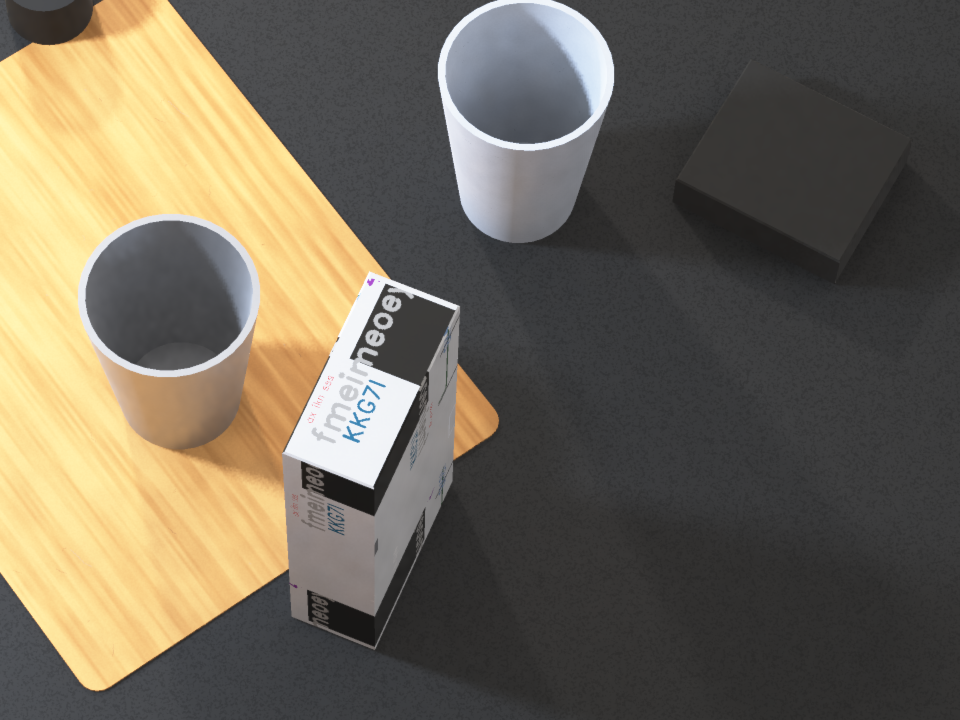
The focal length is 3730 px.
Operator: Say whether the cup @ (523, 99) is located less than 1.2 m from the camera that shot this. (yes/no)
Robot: no
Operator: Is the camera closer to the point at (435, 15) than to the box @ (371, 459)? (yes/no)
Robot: no
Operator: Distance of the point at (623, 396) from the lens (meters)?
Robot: 1.60 m
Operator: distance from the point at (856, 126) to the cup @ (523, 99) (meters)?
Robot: 0.15 m
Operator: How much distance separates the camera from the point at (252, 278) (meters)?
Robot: 1.51 m
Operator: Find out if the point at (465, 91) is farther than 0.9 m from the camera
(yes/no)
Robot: yes
